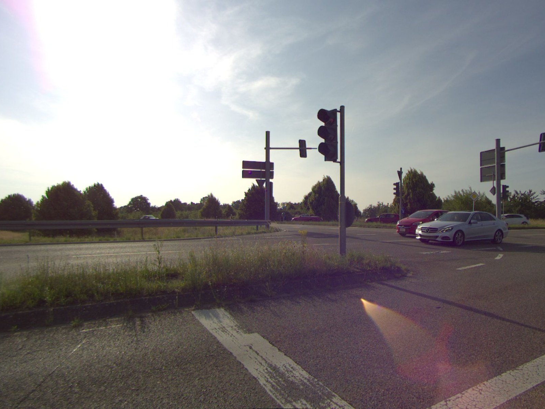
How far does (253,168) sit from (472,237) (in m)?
16.1

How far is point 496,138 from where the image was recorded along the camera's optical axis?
92.4 feet

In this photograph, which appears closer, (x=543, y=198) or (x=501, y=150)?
(x=501, y=150)

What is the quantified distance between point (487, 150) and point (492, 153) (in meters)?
0.93

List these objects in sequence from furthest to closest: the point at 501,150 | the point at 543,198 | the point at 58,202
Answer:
the point at 543,198
the point at 58,202
the point at 501,150

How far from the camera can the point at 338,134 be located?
25.9 feet

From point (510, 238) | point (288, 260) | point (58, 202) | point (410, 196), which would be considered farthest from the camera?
point (410, 196)

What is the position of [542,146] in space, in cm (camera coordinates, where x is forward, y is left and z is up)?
(2495, -2063, 427)

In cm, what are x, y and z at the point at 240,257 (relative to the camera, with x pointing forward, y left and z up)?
(608, 58, -91)

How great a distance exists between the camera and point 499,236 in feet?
50.4

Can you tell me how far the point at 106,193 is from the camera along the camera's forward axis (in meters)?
56.3

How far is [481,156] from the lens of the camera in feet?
97.6

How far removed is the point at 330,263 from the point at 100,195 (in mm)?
56889

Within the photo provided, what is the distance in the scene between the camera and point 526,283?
654 cm

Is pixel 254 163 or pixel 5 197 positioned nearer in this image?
pixel 254 163

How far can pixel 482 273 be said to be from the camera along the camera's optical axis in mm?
7421

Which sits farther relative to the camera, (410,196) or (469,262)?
(410,196)

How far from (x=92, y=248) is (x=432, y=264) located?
32.8 ft

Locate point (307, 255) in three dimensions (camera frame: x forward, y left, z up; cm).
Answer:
(717, -75, -104)

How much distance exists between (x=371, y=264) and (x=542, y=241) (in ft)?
40.9

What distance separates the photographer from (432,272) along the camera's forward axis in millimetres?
7480

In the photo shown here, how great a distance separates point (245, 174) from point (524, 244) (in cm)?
1801

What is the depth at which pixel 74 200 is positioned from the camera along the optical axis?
38.9m
